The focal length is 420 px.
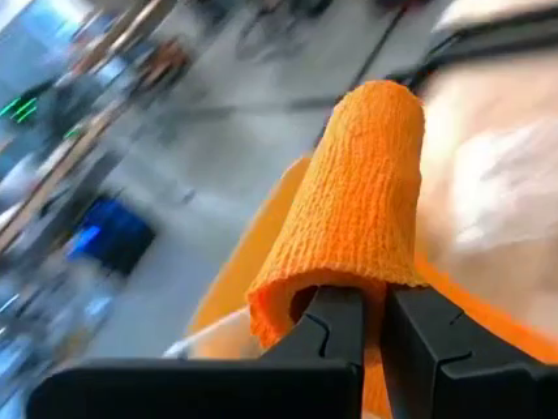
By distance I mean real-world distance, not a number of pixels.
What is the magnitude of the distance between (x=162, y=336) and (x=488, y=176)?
2448mm

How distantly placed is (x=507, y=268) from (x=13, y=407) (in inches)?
148.88

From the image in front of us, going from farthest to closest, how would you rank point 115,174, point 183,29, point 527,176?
point 183,29 → point 115,174 → point 527,176

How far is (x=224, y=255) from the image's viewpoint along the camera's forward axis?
104.39 inches

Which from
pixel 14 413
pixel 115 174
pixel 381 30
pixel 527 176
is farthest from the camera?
pixel 115 174

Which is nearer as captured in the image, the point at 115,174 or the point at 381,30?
the point at 381,30

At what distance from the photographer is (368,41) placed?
2.824 metres

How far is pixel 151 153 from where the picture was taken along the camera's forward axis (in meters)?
4.522

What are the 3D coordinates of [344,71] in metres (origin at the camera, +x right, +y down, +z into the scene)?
(0.444, -0.923, 2.788)

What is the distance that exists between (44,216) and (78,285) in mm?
595

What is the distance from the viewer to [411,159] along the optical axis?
0.130m

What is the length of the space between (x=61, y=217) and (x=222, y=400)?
3.799m

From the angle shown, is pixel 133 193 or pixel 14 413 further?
pixel 133 193

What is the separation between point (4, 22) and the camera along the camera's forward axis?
12.644 ft

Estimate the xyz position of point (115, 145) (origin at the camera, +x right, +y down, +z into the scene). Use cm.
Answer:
(-134.5, -53.1, 367.2)

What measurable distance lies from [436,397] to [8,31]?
4.729m

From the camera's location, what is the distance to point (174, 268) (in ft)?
9.912

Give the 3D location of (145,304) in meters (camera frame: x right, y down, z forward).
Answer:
(-0.899, 0.649, 2.991)

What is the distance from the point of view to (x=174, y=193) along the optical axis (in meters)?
3.820

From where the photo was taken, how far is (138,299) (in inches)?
121.87

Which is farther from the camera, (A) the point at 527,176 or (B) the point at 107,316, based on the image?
(B) the point at 107,316

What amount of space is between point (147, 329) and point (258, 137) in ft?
5.138

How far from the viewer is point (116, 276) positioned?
341.1cm
